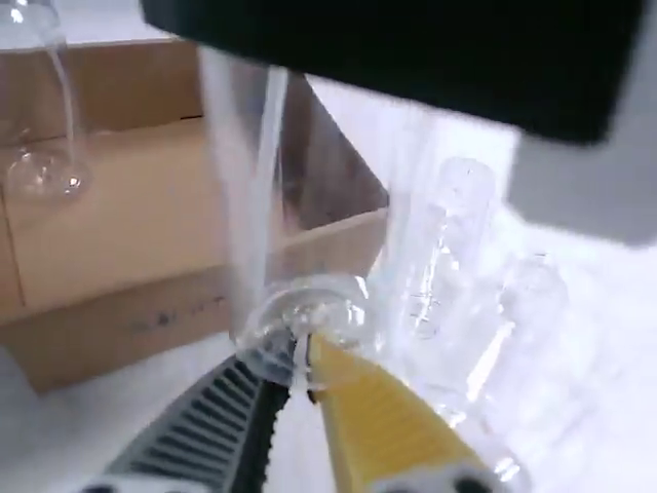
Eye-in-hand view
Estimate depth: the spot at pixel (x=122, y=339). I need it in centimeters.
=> 18 cm, roughly.
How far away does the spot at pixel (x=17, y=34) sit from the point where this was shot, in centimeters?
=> Close to 18 cm.
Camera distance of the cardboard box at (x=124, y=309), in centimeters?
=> Depth: 17 cm.
